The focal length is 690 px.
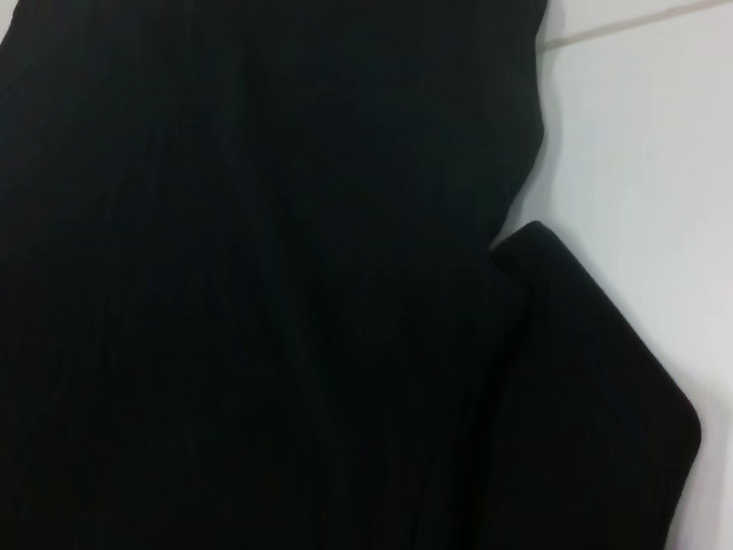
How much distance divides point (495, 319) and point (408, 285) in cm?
4.4

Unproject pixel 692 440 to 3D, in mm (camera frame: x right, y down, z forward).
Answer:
(95, 48, 208)

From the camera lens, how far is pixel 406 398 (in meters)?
0.259

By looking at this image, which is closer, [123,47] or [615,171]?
[615,171]

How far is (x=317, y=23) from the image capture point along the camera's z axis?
423mm

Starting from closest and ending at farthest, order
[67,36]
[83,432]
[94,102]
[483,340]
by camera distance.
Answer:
[483,340]
[83,432]
[94,102]
[67,36]

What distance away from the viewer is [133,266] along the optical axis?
15.28 inches

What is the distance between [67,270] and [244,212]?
129 mm

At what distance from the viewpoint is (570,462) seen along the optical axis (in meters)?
0.220

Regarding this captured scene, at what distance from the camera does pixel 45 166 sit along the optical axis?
49.6 cm

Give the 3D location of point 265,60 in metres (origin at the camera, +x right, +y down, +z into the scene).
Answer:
(-0.067, -0.134, 0.430)

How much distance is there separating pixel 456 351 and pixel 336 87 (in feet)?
0.615

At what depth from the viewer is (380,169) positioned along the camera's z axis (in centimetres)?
33.1

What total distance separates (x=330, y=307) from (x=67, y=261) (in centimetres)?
20.5

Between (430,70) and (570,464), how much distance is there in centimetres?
21.3

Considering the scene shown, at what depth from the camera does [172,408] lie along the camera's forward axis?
31.9 cm

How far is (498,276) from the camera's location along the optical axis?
0.266 meters

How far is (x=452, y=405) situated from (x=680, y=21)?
18.9cm

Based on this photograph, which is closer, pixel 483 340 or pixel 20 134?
pixel 483 340

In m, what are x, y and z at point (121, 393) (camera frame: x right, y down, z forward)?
(-0.122, 0.057, 0.340)

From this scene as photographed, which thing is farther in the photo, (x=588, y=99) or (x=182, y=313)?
(x=182, y=313)

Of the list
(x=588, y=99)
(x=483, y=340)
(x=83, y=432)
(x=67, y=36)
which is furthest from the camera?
(x=67, y=36)

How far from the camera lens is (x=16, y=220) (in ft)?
1.561
